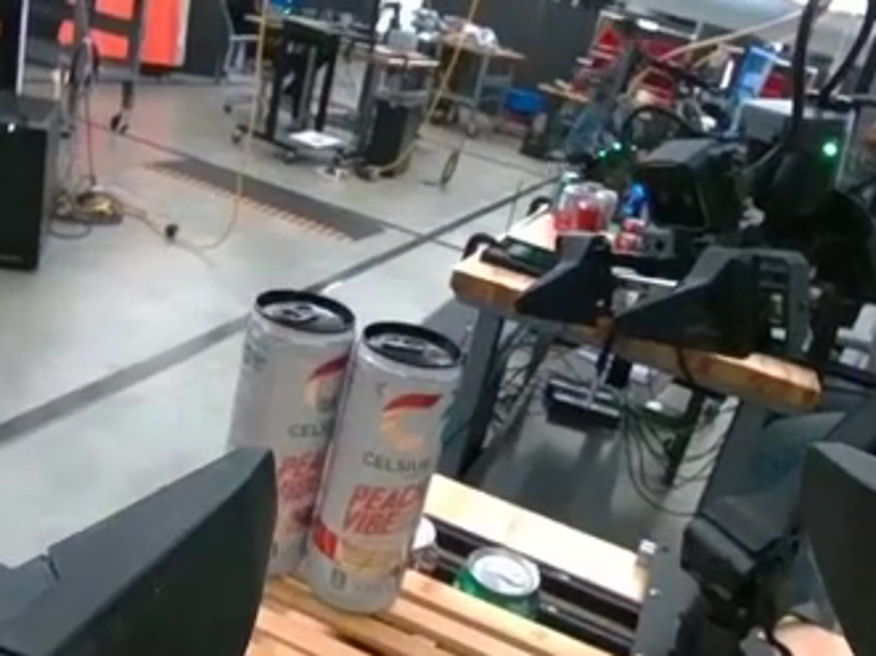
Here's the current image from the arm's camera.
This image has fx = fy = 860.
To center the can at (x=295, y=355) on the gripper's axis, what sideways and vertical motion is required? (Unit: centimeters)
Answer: left: 10.0 / down: 10.3
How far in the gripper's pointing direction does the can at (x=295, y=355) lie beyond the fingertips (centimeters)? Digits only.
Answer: 31.2
